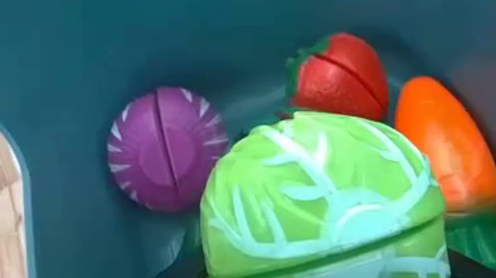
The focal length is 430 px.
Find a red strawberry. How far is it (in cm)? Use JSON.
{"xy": [336, 85], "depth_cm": 18.0}
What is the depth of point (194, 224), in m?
0.21
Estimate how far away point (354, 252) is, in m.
0.07
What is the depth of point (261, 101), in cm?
21.5
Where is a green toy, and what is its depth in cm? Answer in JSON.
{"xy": [324, 245], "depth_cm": 7.0}
